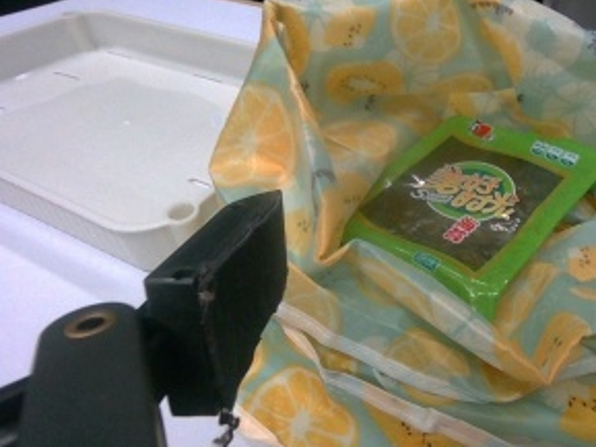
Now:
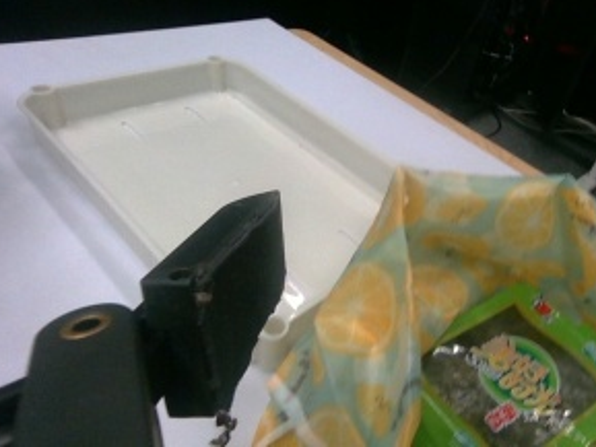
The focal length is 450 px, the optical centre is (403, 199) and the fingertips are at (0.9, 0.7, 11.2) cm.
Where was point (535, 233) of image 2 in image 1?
[441, 38]
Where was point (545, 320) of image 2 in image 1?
[487, 139]
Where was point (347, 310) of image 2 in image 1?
[242, 148]
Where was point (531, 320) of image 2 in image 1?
[472, 143]
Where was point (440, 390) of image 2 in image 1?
[390, 229]
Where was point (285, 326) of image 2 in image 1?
[194, 208]
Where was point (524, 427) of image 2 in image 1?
[486, 231]
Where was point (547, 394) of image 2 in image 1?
[504, 198]
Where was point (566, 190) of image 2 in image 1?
out of view
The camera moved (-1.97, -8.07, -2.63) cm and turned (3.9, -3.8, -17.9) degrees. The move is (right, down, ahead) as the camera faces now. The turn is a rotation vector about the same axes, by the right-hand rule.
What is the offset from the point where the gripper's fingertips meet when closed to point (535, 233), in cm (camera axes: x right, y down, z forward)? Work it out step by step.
Match in image 1: (441, 38)
Lens distortion: small
Without the rotation = (441, 38) rotated by (-3.9, 3.8, 17.9) degrees = (512, 93)
Parallax in y = 93 − 233 = -140 px
Pixels from centre = 93 − 199 = -106 px
Depth = (focal length × move down − pixels from centre × move ahead) ÷ parallax = (450 × (-8.07) − (-106) × (-2.63)) ÷ (-140) = (-3631.5 − 278.78) ÷ (-140) = -3910.28 ÷ (-140) = 27.9 cm
Right of the camera = (x − centre x) × depth ÷ focal length = (535 − 403) × 27.9 ÷ 450 = 8.2 cm
Down from the camera = (y − centre y) × depth ÷ focal length = (233 − 199) × 27.9 ÷ 450 = 2.1 cm
From the fingertips = (right, down, depth) − fingertips = (8.2, 2.1, 27.9) − (0.9, 0.7, 11.2) = (7.3, 1.4, 16.7) cm
Between the fingers? no
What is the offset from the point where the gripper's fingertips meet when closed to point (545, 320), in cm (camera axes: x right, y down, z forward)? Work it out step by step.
Match in image 1: (487, 139)
Lens distortion: small
Without the rotation = (487, 139) rotated by (-3.9, 3.8, 17.9) degrees = (527, 202)
Parallax in y = 202 − 320 = -118 px
Pixels from centre = 202 − 199 = 3 px
Depth = (focal length × move down − pixels from centre × move ahead) ÷ parallax = (450 × (-8.07) − 3 × (-2.63)) ÷ (-118) = (-3631.5 − (-7.89)) ÷ (-118) = -3623.61 ÷ (-118) = 30.7 cm
Right of the camera = (x − centre x) × depth ÷ focal length = (545 − 403) × 30.7 ÷ 450 = 9.7 cm
Down from the camera = (y − centre y) × depth ÷ focal length = (320 − 199) × 30.7 ÷ 450 = 8.3 cm
From the fingertips = (right, down, depth) − fingertips = (9.7, 8.3, 30.7) − (0.9, 0.7, 11.2) = (8.8, 7.6, 19.5) cm
Between the fingers? no
